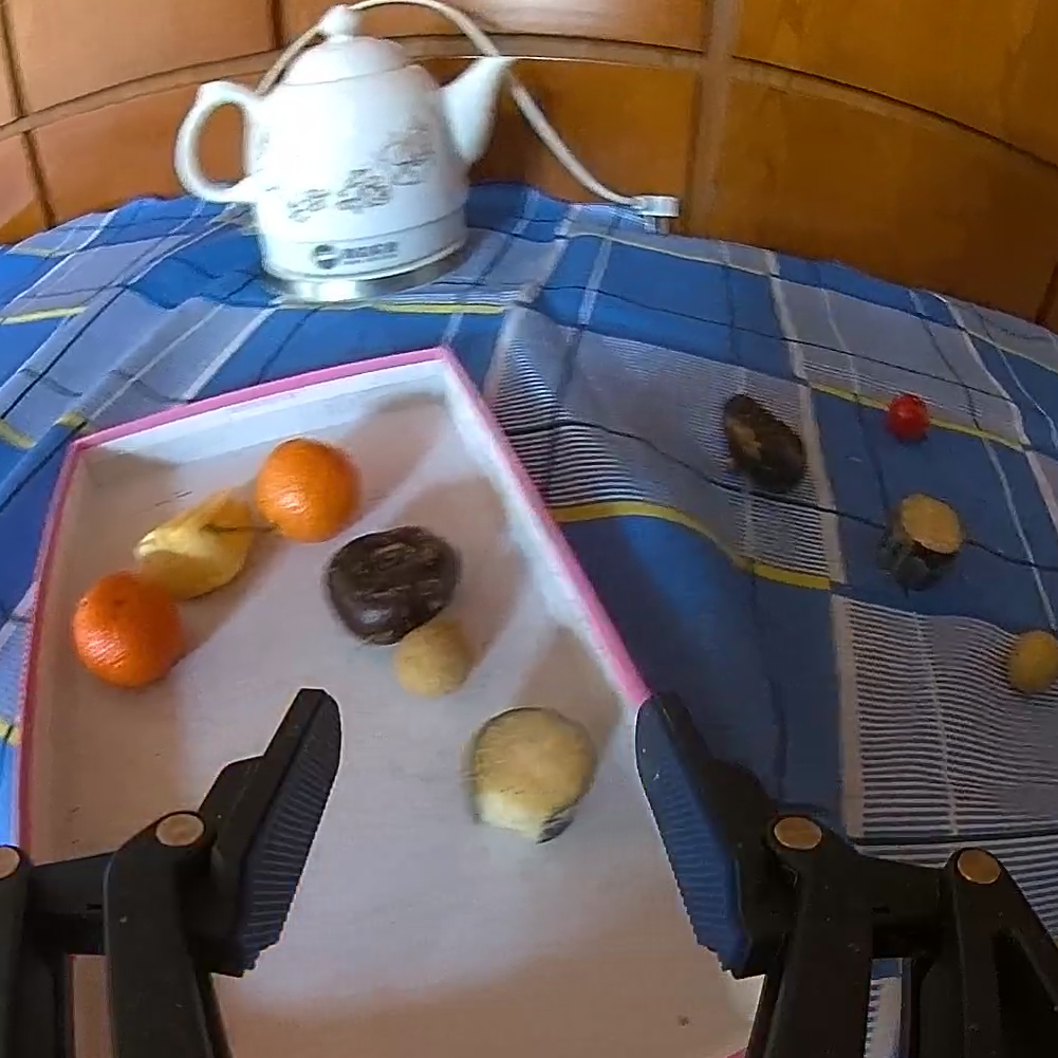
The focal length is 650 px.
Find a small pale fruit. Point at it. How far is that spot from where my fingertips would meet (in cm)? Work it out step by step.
Where the fingertips would meet: at (483, 701), depth ≈ 13.1 cm
Small pale fruit: at (434, 661), depth ≈ 19.3 cm
Forward = object depth − fingertip depth = 19.3 − 13.1 = 6.2 cm
Right of the fingertips ≈ -1.5 cm
Down from the fingertips ≈ 0.4 cm
Total distance = √(forward² + right² + down²) = √(6.2² + (-1.5)² + 0.4²) = 6.4 cm
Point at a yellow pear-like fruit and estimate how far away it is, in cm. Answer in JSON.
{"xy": [200, 551], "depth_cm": 21.9}
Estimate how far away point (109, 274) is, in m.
0.481
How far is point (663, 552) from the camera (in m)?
0.229
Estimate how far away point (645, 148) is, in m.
0.473
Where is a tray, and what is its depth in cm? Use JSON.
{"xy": [464, 989], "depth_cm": 14.2}
